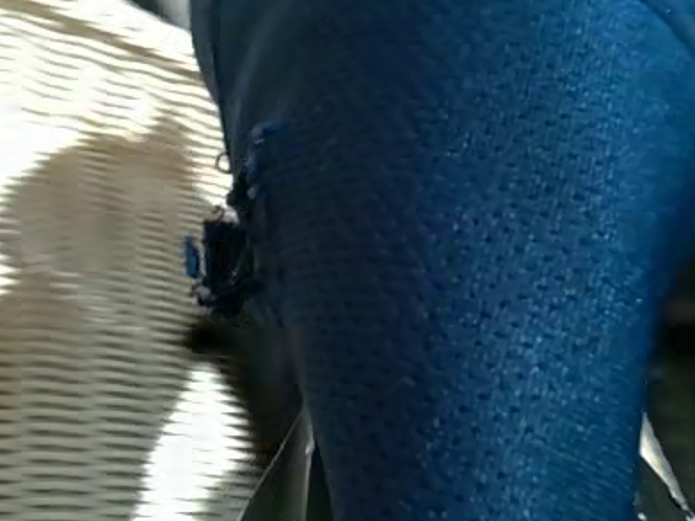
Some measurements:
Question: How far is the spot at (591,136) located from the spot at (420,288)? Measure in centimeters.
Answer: 2.2cm.

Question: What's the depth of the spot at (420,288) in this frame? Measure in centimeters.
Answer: 6.2cm.

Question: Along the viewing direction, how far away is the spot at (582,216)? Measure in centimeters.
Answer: 6.5cm.

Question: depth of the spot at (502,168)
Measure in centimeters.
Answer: 6.4cm.

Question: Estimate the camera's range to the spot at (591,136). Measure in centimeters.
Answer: 6.6cm.

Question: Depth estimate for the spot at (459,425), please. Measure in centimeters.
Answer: 5.9cm.

